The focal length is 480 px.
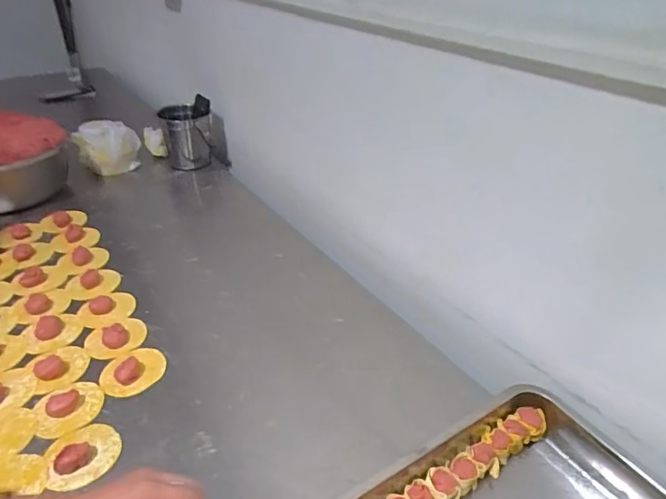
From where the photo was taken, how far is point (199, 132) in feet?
3.949

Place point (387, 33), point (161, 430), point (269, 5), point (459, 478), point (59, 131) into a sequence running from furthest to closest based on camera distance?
point (59, 131) → point (269, 5) → point (387, 33) → point (161, 430) → point (459, 478)

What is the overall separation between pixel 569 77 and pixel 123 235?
2.884 ft

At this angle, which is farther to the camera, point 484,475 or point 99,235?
point 99,235

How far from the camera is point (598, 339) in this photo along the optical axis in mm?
562

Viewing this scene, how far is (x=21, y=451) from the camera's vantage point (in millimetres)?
573

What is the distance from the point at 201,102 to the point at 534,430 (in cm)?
107.4

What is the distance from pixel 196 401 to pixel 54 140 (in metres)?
0.737

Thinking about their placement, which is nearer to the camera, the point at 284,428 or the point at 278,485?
the point at 278,485

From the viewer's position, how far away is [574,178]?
1.739ft

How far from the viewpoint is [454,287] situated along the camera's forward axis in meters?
0.729

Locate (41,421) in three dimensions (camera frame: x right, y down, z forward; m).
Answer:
(-0.369, 0.219, 0.610)

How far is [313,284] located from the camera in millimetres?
847

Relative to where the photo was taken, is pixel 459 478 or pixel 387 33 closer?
pixel 459 478

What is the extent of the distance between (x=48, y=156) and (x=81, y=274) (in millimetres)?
363

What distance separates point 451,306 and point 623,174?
322 millimetres

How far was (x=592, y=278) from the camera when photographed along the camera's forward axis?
55.5cm

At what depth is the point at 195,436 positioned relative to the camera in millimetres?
590

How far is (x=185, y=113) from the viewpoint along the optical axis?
4.023ft

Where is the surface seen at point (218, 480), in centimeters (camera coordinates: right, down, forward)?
(-12.9, 26.2, 54.6)

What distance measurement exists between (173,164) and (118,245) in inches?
13.69

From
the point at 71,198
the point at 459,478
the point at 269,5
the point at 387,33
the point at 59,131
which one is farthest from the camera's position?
the point at 71,198

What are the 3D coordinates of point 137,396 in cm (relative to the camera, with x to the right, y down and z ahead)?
(-26.2, 19.7, 64.5)
